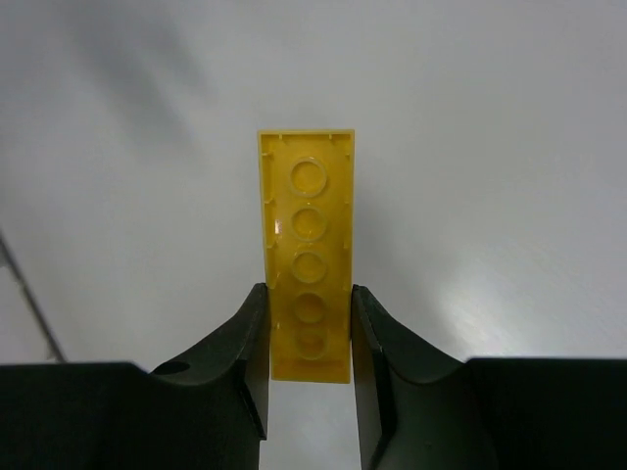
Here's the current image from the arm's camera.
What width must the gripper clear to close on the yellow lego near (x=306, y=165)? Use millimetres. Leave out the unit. 30
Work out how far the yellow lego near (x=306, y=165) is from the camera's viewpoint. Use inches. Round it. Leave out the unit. 5
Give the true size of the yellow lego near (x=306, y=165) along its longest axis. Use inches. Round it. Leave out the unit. 4
